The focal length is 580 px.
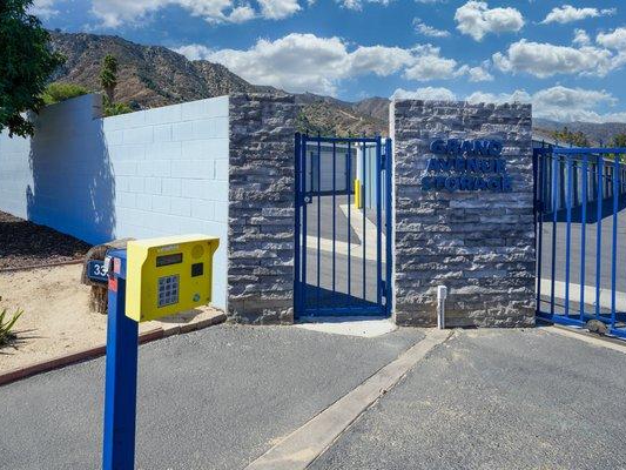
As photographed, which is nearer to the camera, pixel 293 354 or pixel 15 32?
pixel 293 354

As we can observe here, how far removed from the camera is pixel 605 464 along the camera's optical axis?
141 inches

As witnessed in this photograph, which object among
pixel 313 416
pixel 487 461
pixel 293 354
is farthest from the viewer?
pixel 293 354

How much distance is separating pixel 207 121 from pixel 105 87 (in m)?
42.3

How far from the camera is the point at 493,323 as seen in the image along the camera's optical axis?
6.55 metres

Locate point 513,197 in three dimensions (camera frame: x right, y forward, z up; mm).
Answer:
(2286, 6498, 421)

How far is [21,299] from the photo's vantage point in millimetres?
7699

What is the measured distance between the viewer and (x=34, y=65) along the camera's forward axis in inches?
451

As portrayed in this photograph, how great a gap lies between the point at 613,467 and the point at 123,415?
2.96 meters

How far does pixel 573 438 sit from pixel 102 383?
3706mm

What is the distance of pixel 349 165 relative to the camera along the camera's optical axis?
669 cm

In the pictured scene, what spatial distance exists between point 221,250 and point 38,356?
2.17m

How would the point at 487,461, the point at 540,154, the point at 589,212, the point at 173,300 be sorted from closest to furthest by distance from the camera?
the point at 173,300 → the point at 487,461 → the point at 540,154 → the point at 589,212

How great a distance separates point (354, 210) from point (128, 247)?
20742 millimetres

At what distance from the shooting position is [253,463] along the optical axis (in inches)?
142

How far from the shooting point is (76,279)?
8.82 m

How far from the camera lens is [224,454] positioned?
374cm

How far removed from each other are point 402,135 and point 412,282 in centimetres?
164

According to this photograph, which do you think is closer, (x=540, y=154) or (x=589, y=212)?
(x=540, y=154)

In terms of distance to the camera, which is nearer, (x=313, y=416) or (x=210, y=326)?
(x=313, y=416)

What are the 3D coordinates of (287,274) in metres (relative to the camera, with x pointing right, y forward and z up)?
(-0.29, 6.50, -0.44)

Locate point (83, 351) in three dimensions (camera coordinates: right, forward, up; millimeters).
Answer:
(-2140, 5435, -1093)

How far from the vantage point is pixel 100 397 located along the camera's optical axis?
4619 mm
